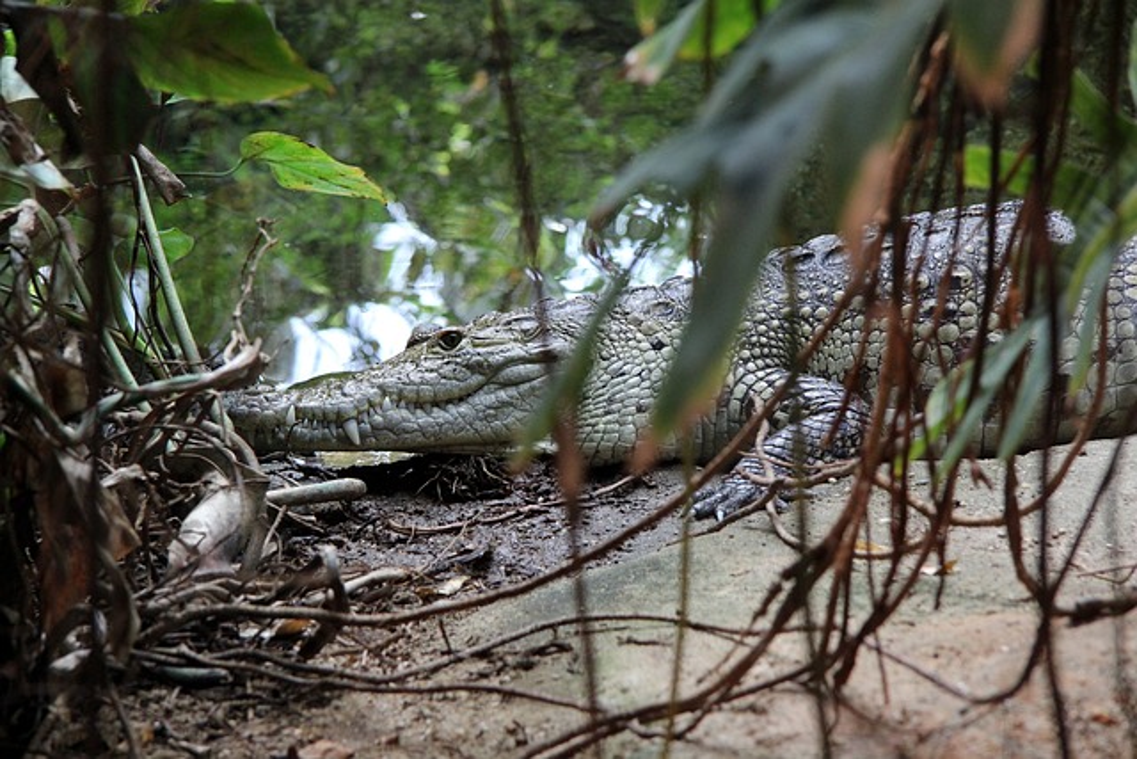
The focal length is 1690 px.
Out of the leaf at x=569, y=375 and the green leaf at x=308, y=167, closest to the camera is the leaf.
